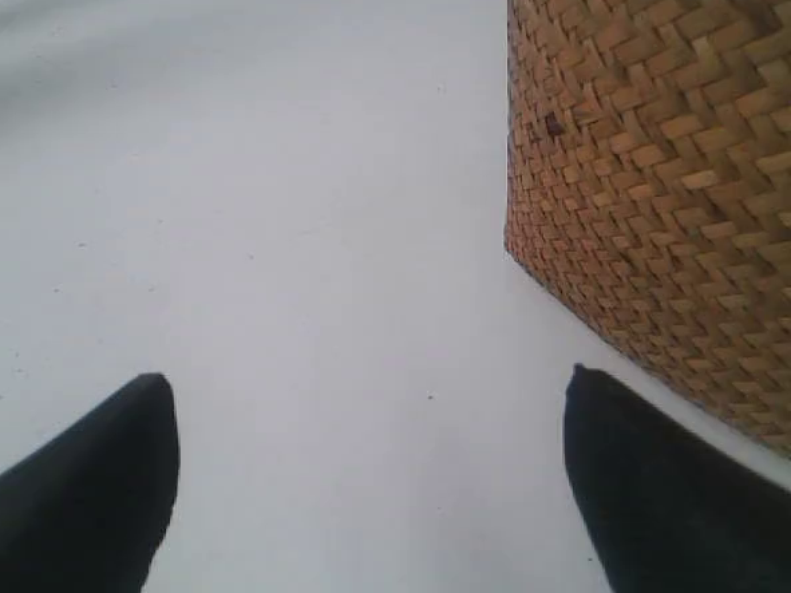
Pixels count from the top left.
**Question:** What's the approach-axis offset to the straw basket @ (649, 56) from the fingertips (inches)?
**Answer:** Still 2.4 inches.

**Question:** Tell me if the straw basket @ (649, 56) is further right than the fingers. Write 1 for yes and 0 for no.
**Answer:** 1

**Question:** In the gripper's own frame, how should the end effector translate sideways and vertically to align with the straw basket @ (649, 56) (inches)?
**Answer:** Move the gripper 2.6 inches to the right and 2.3 inches up.

